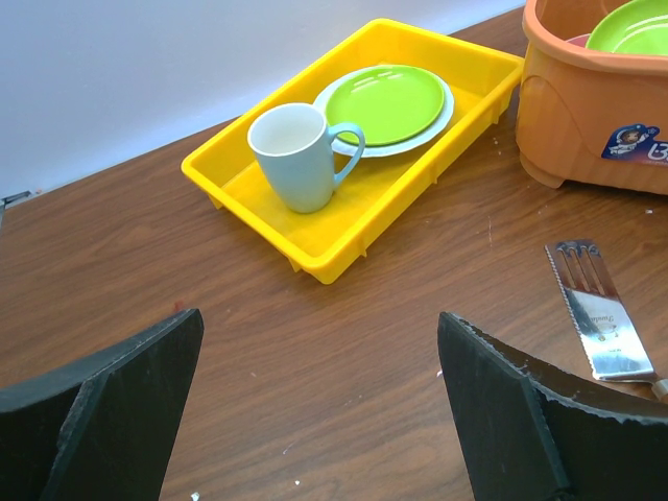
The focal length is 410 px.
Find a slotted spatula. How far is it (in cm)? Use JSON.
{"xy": [618, 357], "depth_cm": 33.8}
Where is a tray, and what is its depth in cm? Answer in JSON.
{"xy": [326, 235], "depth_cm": 46.0}
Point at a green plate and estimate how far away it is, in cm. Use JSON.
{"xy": [392, 101], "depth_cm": 51.2}
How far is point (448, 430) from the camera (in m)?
0.330
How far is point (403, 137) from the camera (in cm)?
46.5
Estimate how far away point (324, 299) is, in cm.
41.8
